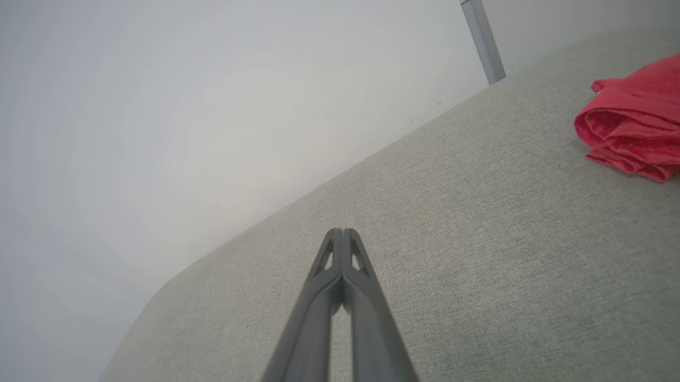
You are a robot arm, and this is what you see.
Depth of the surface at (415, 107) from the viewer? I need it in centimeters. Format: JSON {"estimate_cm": 52.4}
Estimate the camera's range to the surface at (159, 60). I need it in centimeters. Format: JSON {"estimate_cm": 45.2}
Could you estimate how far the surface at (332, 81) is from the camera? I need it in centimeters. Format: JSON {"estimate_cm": 49.7}
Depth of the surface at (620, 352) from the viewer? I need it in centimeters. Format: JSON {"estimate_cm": 12.0}
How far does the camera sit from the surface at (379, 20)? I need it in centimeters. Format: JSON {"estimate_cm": 46.8}
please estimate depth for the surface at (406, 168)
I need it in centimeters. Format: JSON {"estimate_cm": 33.7}
